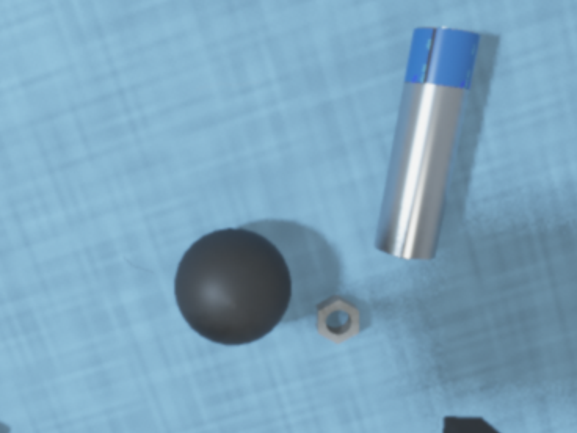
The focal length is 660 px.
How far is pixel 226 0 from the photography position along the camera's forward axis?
0.198 meters

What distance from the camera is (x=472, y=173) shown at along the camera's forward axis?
8.44 inches

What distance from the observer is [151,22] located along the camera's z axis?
19.7 cm

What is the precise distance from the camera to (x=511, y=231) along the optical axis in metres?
0.219

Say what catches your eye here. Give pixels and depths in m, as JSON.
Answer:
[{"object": "nut", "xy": [345, 328], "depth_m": 0.216}, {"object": "ball", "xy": [232, 286], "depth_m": 0.179}, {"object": "battery", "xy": [425, 141], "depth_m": 0.193}]

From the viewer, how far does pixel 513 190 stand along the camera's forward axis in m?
0.216

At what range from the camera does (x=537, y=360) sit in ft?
0.748

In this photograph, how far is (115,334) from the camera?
21.4cm

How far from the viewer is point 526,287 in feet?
0.731
